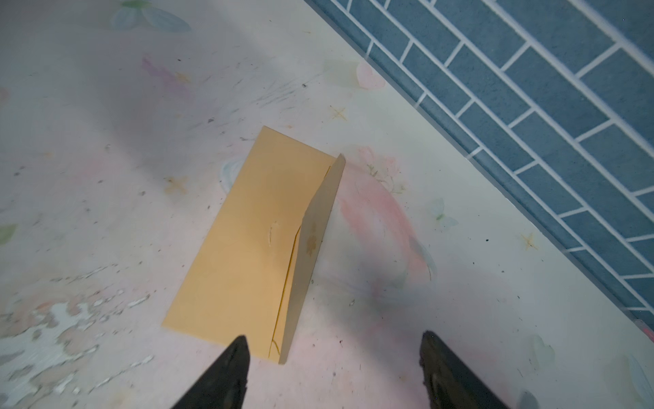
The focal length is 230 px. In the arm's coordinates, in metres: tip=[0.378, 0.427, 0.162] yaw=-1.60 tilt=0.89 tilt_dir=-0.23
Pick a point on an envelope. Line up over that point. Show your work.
Envelope: pixel (244, 287)
Spot straight below the gripper: (294, 331)
Offset right in the image ≈ -0.051 m
Offset up in the image ≈ 0.037 m
Image right, in the arm's axes = (cos(yaw), sin(yaw)) = (cos(-1.60), sin(-1.60)) = (-0.029, -1.000)
Image up, in the arm's axes = (-sin(yaw), cos(yaw)) = (1.000, -0.029)
Move = offset right × image right + offset up × image up = -0.051 × (-0.029, -1.000) + 0.037 × (1.000, -0.029) = (0.038, 0.050) m
Goal = tip + move = (0.378, 0.427) + (0.038, 0.050) = (0.416, 0.477) m
Distance to move = √(0.038² + 0.050²) = 0.063 m
Lined up before the move (within 0.02 m)? 0.063 ≥ 0.02, so no
